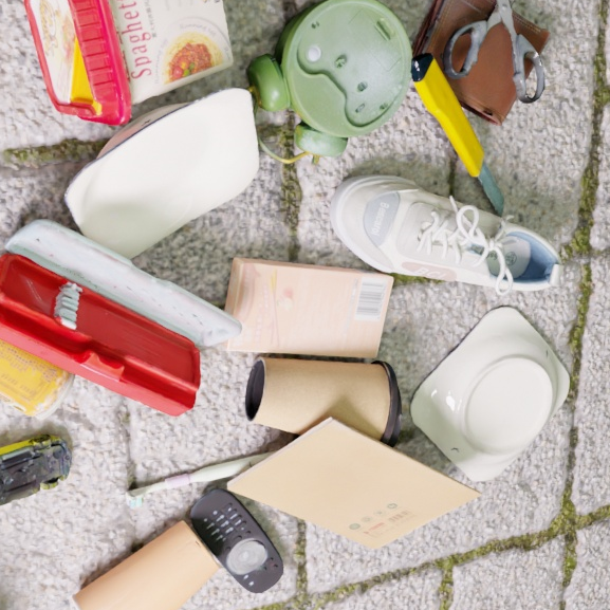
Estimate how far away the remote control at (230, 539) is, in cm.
95.0
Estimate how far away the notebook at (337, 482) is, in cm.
93.9
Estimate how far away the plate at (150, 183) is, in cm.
77.4
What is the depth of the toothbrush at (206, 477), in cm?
92.7
